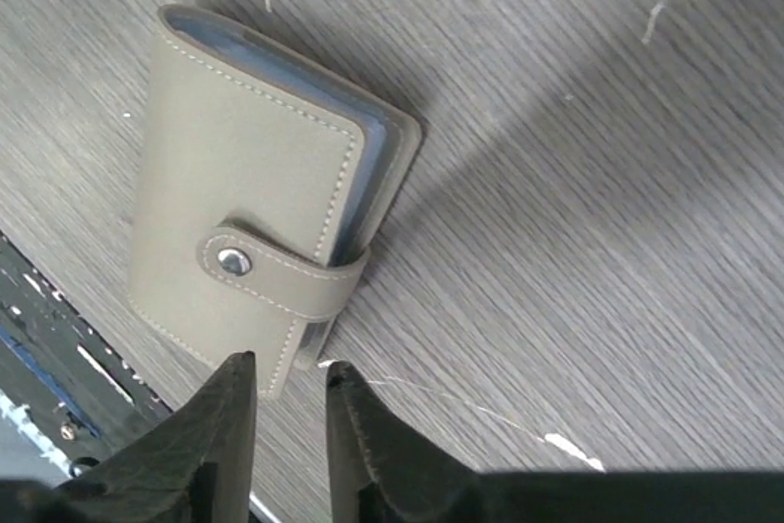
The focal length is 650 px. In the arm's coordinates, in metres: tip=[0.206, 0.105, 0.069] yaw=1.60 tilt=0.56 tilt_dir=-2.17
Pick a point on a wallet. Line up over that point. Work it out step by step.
Wallet: at (280, 148)
Where the gripper would land: (366, 278)
Gap right in the picture ≈ -0.021 m
Gap up in the picture ≈ 0.040 m
Picture right, in the arm's axes = (cos(yaw), sin(yaw)) = (cos(1.60), sin(1.60)) = (-0.029, 1.000)
Picture up, in the arm's axes = (-sin(yaw), cos(yaw)) = (-1.000, -0.029)
Move = gap right · picture right + gap up · picture up = -0.021 · (-0.029, 1.000) + 0.040 · (-1.000, -0.029) = (-0.039, -0.022) m
New position = tip + move = (0.206, 0.105) + (-0.039, -0.022) = (0.167, 0.083) m
Length of the move = √((-0.039)² + (-0.022)²) = 0.045 m
Lined up to begin with (within 0.02 m)? 0.045 ≥ 0.02, so no
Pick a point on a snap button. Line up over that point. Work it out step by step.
Snap button: at (236, 265)
Where the gripper would land: (366, 278)
Gap right in the picture ≈ -0.034 m
Gap up in the picture ≈ 0.004 m
Picture right, in the arm's axes = (cos(yaw), sin(yaw)) = (cos(1.60), sin(1.60)) = (-0.029, 1.000)
Picture up, in the arm's axes = (-sin(yaw), cos(yaw)) = (-1.000, -0.029)
Move = gap right · picture right + gap up · picture up = -0.034 · (-0.029, 1.000) + 0.004 · (-1.000, -0.029) = (-0.003, -0.034) m
New position = tip + move = (0.206, 0.105) + (-0.003, -0.034) = (0.203, 0.071) m
Length of the move = √((-0.003)² + (-0.034)²) = 0.034 m
Lined up to begin with (within 0.02 m)? 0.034 ≥ 0.02, so no
